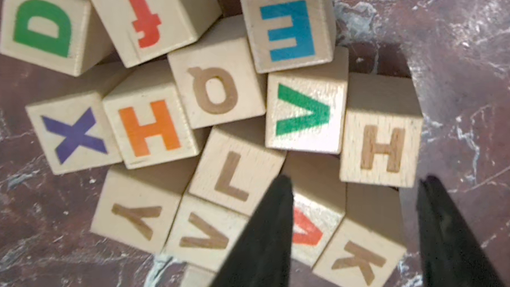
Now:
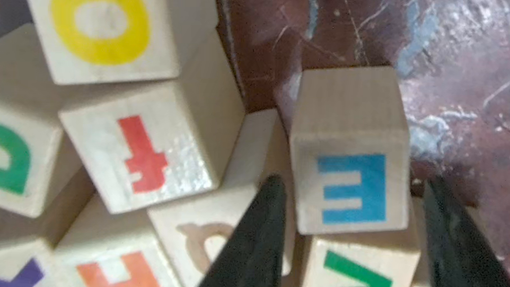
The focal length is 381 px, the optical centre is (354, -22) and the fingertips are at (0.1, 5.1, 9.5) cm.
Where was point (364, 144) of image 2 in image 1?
out of view
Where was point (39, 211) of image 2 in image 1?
[79, 71]
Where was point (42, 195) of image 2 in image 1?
[80, 56]
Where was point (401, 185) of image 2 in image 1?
[321, 23]
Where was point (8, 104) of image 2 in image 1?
out of view
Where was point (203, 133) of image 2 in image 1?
[183, 0]
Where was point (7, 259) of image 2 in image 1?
[72, 107]
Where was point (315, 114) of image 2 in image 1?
out of view
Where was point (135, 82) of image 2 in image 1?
out of view
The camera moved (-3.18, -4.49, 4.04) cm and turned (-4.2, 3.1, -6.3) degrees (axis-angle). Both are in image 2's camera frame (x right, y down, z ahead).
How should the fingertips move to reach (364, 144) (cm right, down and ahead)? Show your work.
Same point in image 1: out of view, so can't triangulate
Estimated depth ≈ 9.3 cm
Right of the camera ≈ 0.2 cm
Down from the camera ≈ 3.8 cm
From the fingertips = (right, down, depth) − fingertips = (0.2, 3.8, 9.3) − (0.1, 5.1, 9.5) = (0.1, -1.3, -0.2) cm
Between the fingers? maybe
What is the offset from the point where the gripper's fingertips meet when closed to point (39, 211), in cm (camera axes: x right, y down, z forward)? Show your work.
Same point in image 1: (79, 71)
Lens distortion: small
With the camera's turn undone = (79, 71) rotated by (4.2, -3.1, 6.3) degrees = (43, 13)
Shift in y = 13 − 211 = -198 px
Pixels from centre = 13 − (-22) = 35 px
Depth = (focal length × move down − pixels from centre × move ahead) / shift = (381 × (-4.49) − 35 × 4.04) / (-198) = (-1710.69 − 141.4) / (-198) = -1852.09 / (-198) = 9.4 cm
Right of the camera ≈ -7.7 cm
Down from the camera ≈ 5.3 cm
From the fingertips = (right, down, depth) − fingertips = (-7.7, 5.3, 9.4) − (0.1, 5.1, 9.5) = (-7.8, 0.2, -0.1) cm
Between the fingers? no
